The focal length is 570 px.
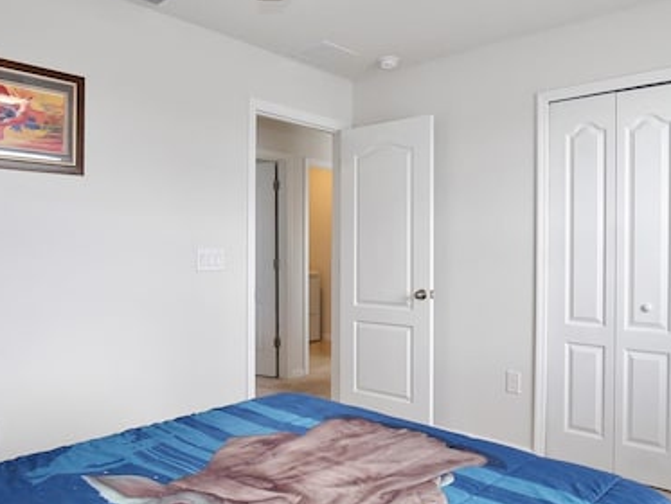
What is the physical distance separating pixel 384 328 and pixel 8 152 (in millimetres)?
2300

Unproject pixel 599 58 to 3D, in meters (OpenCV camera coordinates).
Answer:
(1.44, -1.05, 2.94)

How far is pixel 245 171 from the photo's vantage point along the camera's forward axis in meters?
3.50

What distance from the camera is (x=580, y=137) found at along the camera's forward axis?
9.95 ft

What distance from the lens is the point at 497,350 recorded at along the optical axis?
3393mm

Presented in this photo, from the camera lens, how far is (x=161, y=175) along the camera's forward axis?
3.12 metres

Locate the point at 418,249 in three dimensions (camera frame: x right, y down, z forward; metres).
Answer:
(0.54, -0.02, 3.59)

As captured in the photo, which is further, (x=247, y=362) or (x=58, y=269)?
(x=247, y=362)

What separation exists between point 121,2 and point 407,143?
5.79 feet

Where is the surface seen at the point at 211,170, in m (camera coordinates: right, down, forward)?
(-0.70, -0.47, 3.34)

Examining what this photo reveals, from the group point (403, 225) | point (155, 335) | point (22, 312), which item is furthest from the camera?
point (403, 225)

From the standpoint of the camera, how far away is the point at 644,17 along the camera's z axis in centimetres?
278

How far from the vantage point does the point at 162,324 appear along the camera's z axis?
3140mm

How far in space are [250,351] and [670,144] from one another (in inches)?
102

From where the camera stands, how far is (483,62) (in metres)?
3.44

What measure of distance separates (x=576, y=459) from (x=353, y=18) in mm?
2729

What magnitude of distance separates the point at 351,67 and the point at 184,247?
1676 millimetres

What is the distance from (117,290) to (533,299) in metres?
2.24

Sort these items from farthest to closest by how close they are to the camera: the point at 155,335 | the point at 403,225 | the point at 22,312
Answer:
the point at 403,225, the point at 155,335, the point at 22,312

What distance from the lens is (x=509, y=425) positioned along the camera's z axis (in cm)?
334

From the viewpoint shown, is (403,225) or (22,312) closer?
(22,312)

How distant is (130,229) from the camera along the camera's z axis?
3.01 m

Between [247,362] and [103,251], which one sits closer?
[103,251]
